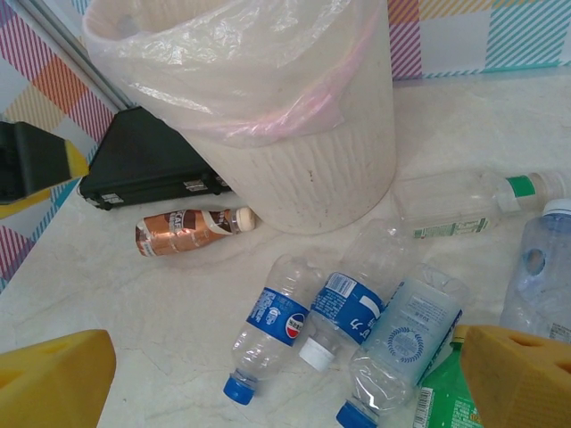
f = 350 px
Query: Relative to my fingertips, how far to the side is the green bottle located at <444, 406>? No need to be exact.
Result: Right 12 cm
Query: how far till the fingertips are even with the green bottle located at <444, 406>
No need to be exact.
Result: About 10 cm
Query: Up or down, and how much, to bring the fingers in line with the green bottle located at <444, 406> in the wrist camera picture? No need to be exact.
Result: Down 17 cm
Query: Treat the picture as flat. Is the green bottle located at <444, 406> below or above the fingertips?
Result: Below
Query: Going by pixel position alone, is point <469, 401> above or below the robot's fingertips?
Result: Below
